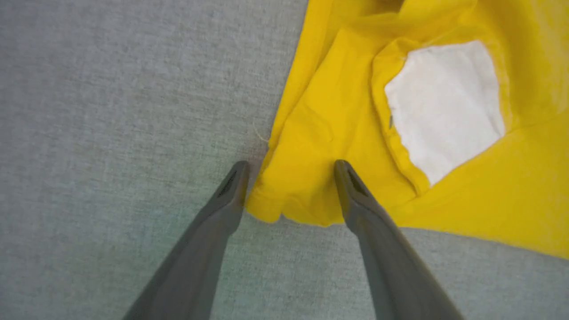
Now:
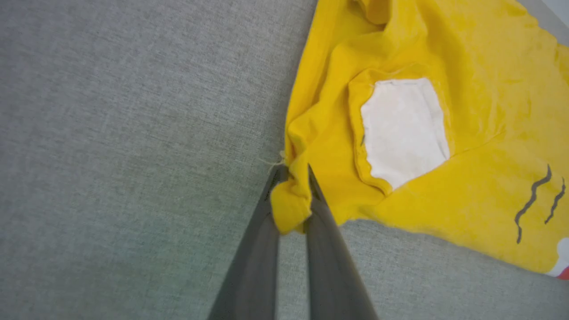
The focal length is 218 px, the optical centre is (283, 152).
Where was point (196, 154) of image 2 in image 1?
[199, 189]
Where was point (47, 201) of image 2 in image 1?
[71, 251]
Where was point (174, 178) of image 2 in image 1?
[181, 217]
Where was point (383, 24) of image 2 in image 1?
[398, 0]
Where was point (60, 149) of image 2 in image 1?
[72, 202]
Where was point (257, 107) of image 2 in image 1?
[256, 129]
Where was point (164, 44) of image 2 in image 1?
[148, 77]
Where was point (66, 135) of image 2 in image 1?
[74, 188]
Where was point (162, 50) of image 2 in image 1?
[147, 85]
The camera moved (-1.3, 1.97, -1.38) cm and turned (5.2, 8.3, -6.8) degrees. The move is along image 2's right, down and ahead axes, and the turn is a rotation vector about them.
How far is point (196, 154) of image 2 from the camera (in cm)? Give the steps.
Same point in image 1: (199, 189)
Lens distortion: small
Corrected for the turn = (199, 189) rotated by (-5.2, -8.3, 6.8) degrees = (153, 200)
Parallax in y = 200 - 154 = 46 px
Pixels from centre = 200 - 152 = 48 px
Depth = (focal length * move down - pixels from centre * move ahead) / parallax = (218 * 1.97 - 48 * (-1.38)) / 46 = (429.46 - (-66.24)) / 46 = 495.7 / 46 = 10.8 cm
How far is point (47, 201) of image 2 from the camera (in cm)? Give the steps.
Same point in image 1: (71, 251)
Lens distortion: too large to triangulate
Estimated depth: about 9.1 cm
